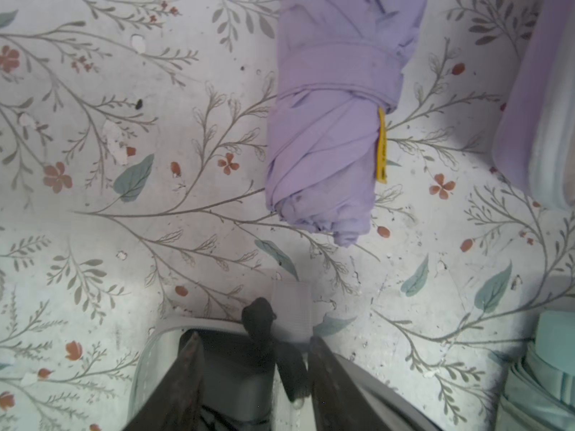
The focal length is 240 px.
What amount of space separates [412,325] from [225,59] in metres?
0.184

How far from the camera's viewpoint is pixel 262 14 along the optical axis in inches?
5.48

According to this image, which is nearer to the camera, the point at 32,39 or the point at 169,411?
the point at 169,411

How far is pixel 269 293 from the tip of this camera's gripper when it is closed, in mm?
50

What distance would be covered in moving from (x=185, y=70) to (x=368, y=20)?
10.1 cm

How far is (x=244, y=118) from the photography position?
0.141 metres

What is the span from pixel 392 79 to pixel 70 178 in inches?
7.21

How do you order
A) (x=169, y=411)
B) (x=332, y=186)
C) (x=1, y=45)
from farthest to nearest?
(x=1, y=45) > (x=332, y=186) > (x=169, y=411)

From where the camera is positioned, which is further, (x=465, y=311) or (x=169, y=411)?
(x=465, y=311)

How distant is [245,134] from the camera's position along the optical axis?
141 mm

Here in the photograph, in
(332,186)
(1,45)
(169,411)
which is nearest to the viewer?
(169,411)

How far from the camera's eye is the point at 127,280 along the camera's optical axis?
14.0 cm

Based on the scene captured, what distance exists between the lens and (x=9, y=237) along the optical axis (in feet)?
0.439

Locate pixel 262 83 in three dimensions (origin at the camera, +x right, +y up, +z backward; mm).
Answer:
(-15, 73, -141)

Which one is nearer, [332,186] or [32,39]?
[332,186]

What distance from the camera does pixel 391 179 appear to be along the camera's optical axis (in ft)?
0.481

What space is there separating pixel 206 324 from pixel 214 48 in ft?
0.501

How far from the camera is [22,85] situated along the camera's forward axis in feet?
0.431

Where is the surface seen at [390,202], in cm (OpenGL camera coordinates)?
(5.9, 0.7, -14.7)

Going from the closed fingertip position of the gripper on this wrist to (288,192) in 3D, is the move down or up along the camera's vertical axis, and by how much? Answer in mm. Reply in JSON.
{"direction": "up", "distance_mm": 59}

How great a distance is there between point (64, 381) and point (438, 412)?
231 millimetres

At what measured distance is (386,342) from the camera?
0.150m

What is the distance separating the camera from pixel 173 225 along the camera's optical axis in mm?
140

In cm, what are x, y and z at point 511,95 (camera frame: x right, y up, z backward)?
(10.6, 5.4, -12.7)

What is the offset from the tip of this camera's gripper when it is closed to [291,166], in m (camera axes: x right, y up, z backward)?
(0.012, 0.069, -0.008)

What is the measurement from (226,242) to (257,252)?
2.0cm

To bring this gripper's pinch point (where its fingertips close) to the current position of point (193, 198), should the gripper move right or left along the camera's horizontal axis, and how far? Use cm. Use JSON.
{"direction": "left", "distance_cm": 4.7}
